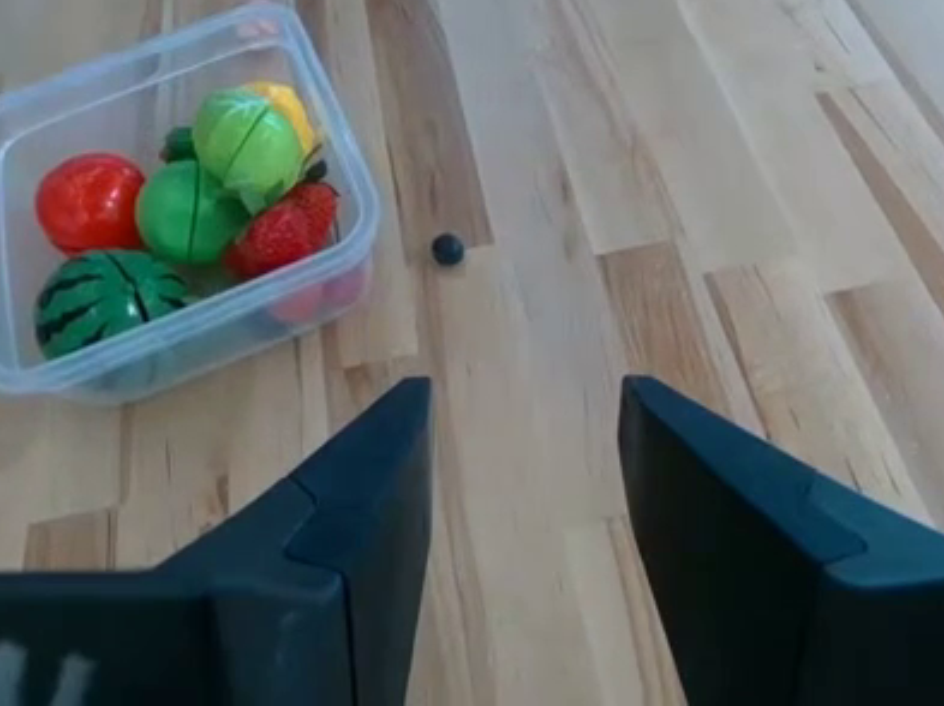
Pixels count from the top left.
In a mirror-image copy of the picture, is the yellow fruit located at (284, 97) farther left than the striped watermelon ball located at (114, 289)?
yes
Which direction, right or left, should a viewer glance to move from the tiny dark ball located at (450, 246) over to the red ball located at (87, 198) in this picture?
left
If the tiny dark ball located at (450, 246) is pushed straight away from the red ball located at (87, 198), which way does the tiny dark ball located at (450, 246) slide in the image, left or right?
right
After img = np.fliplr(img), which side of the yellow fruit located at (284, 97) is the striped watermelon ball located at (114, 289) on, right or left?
right
